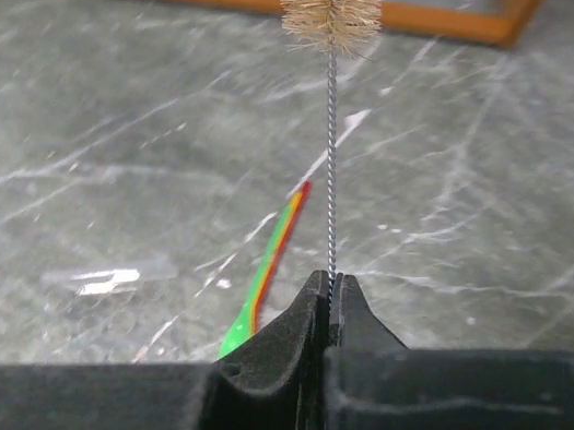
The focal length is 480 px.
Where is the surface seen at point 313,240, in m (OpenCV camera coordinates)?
(0.020, 0.019, 0.348)

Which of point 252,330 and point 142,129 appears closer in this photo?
point 252,330

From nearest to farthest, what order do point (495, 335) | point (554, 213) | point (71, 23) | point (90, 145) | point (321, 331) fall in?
point (321, 331), point (495, 335), point (554, 213), point (90, 145), point (71, 23)

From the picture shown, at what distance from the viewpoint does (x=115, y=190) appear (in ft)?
1.208

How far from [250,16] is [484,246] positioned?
27.1cm

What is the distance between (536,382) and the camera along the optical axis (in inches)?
1.23

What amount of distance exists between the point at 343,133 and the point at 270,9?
12.0 cm

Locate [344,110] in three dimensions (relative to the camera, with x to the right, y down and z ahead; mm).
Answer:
(48, -84, 381)

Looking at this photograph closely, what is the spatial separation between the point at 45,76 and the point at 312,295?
0.363m

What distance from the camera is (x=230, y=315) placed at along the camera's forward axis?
334mm

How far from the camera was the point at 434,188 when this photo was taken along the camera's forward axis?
1.169 feet

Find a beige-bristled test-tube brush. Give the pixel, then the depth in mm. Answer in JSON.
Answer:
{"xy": [331, 6], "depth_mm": 114}

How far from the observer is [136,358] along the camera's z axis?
1.080ft

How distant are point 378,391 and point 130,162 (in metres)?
0.367

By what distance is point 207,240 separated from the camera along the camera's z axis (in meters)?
0.352

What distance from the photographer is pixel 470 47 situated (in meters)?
0.395

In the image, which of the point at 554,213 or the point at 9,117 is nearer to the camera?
the point at 554,213

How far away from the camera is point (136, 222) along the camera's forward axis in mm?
359
